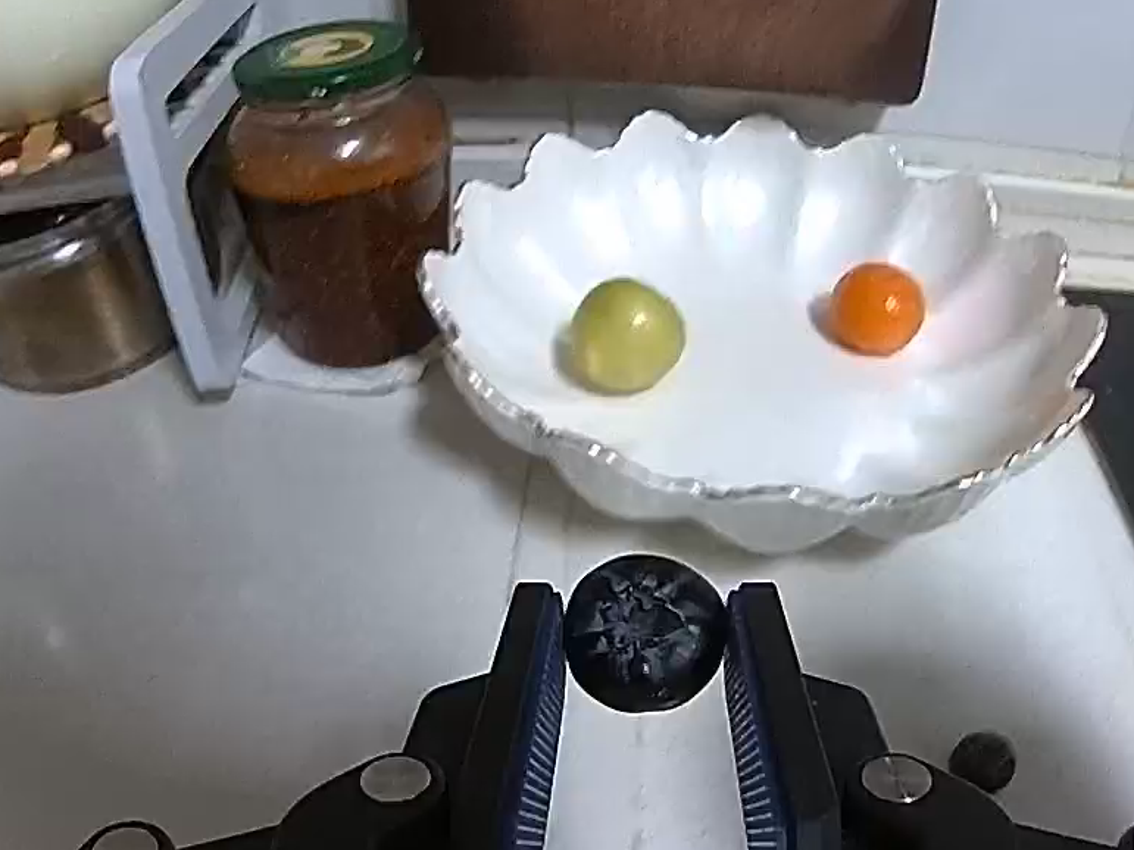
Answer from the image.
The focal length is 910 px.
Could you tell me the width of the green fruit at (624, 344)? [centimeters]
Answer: ~4.5 centimeters
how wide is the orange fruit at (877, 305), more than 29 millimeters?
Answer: Yep
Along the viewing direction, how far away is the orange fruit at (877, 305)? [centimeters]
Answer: ~40.0 centimeters
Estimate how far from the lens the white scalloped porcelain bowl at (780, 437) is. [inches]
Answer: ~14.6 inches
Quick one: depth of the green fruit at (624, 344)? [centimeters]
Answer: ~36.3 centimeters
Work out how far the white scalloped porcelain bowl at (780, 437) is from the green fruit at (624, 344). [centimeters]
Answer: ~7.5 centimeters
